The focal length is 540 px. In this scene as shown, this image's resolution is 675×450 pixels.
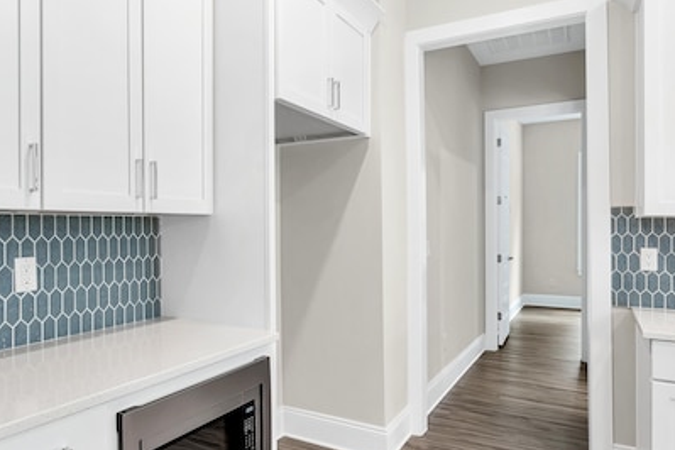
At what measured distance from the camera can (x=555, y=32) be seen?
4.38 metres

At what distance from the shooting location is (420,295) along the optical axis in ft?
11.0

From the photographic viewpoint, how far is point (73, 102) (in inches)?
62.8

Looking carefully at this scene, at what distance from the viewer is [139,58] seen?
72.2 inches

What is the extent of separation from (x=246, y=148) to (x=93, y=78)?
638 millimetres

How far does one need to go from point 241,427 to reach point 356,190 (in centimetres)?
156

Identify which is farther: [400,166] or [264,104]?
[400,166]

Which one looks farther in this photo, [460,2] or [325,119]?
[460,2]

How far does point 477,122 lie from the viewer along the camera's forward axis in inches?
206

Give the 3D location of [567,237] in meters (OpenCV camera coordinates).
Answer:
(3.32, 0.19, 8.19)

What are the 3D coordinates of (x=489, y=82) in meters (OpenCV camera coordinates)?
(1.43, -1.36, 5.31)

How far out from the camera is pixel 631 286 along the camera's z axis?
2840 mm

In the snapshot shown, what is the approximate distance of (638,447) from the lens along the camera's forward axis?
265cm

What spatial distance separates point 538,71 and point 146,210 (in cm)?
420

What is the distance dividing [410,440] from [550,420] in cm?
104

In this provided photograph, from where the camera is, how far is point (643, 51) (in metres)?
2.55

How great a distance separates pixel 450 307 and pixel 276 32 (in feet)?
9.50

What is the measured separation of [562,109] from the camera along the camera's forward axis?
16.0 ft

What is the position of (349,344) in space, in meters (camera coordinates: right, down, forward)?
(0.06, 0.69, 3.10)

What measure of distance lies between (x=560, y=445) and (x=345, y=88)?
7.85ft

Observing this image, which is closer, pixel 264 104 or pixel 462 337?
pixel 264 104

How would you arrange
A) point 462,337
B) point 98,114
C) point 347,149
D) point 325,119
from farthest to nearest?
point 462,337
point 347,149
point 325,119
point 98,114

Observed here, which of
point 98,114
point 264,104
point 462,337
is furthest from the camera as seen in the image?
point 462,337
